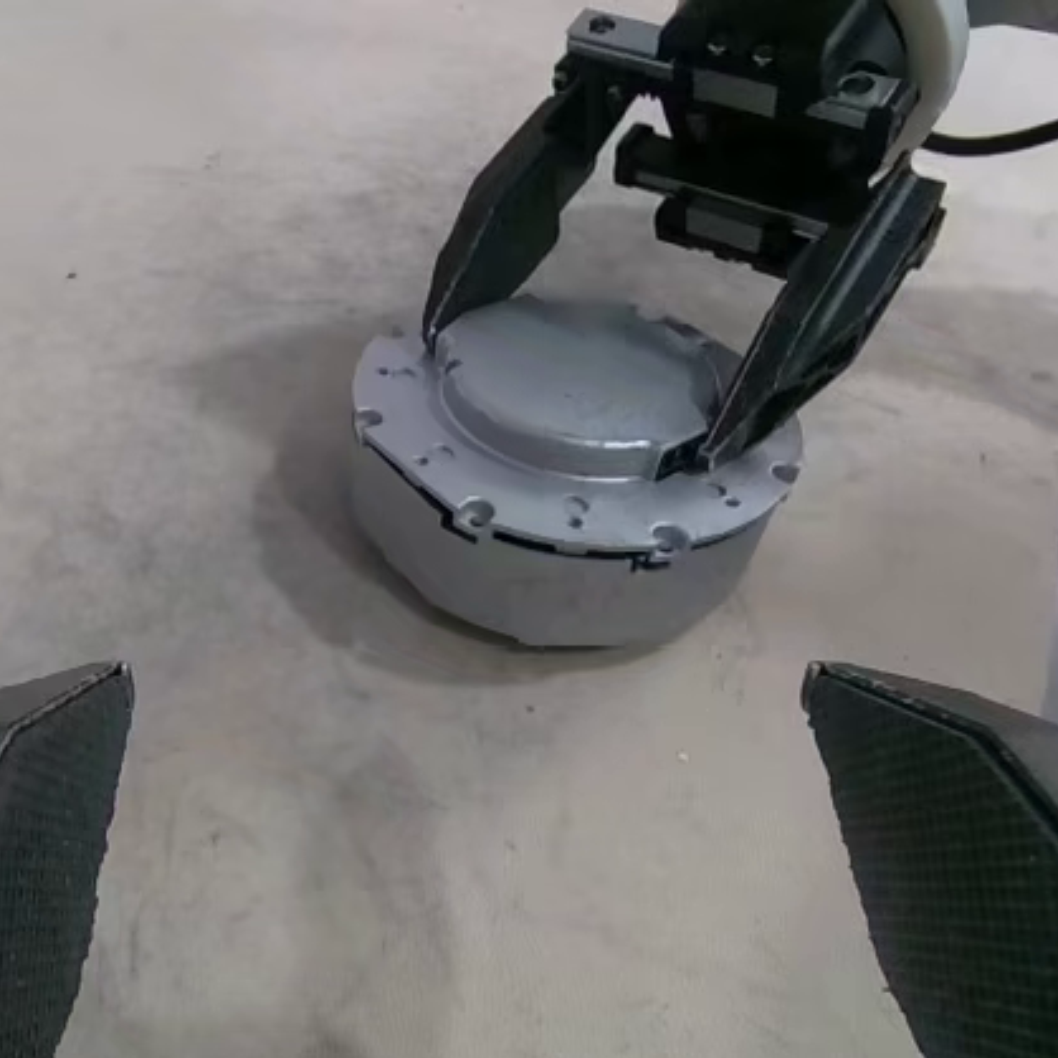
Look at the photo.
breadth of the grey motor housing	8.8cm.
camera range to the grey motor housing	18.8cm.
